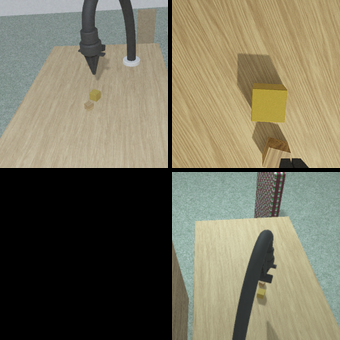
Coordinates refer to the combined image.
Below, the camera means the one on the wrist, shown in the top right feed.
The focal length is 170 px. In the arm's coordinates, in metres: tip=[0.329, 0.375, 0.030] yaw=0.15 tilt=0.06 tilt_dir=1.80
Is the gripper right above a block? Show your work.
Block: pixel (268, 102)
Spot straight below the gripper: (275, 109)
Gap right in the picture ≈ -0.006 m
Gap up in the picture ≈ 0.007 m
Picture right, in the arm's axes = (cos(yaw), sin(yaw)) = (cos(0.15), sin(0.15)) = (0.989, 0.149)
Picture up, in the arm's axes = (-sin(yaw), cos(yaw)) = (-0.149, 0.989)
Move = gap right * picture right + gap up * picture up = -0.006 * (0.989, 0.149) + 0.007 * (-0.149, 0.989) = (-0.007, 0.006) m
New position = tip + move = (0.329, 0.375) + (-0.007, 0.006) = (0.322, 0.381) m
Length of the move = sqrt((-0.007)^2 + 0.006^2) = 0.009 m
Lined up (within 0.02 m)? 0.009 < 0.02, so yes
